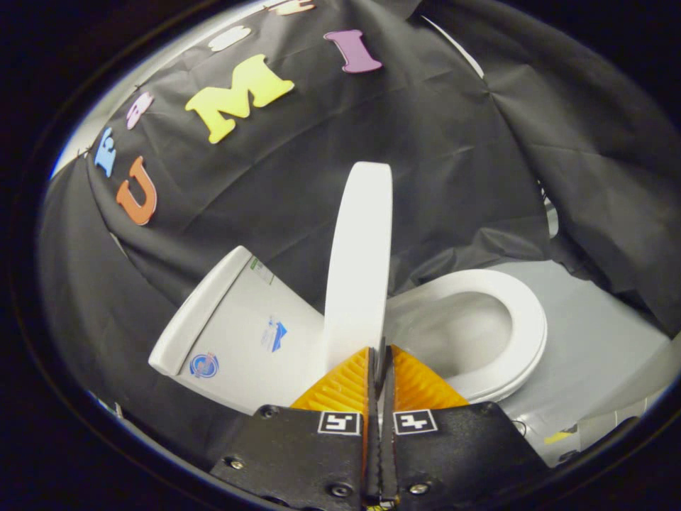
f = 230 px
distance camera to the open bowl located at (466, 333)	45.1 cm.
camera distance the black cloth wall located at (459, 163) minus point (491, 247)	-17.8 cm.
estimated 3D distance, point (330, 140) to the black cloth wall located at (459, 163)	53.9 cm.
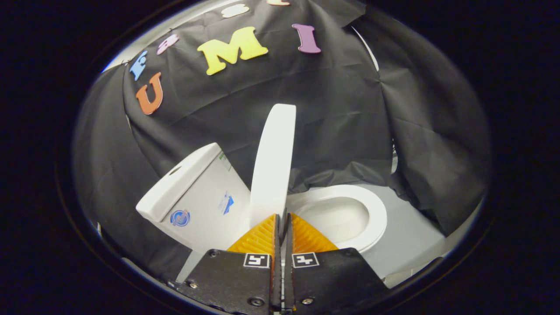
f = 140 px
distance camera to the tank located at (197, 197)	28.8 cm.
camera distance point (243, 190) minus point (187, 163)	19.8 cm.
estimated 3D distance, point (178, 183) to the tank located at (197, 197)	6.6 cm.
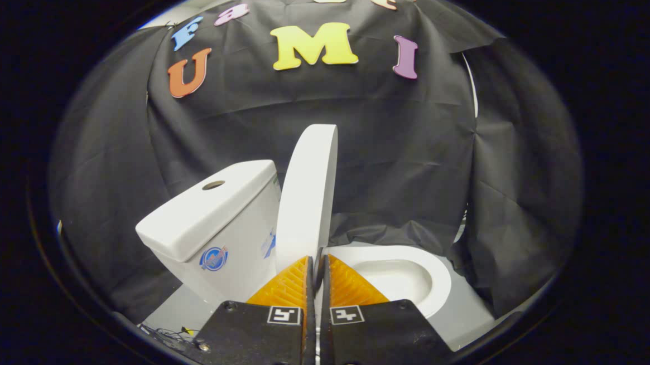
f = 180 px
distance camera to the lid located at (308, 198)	14.2 cm.
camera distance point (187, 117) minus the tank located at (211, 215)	55.8 cm.
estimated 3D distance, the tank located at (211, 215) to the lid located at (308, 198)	16.3 cm.
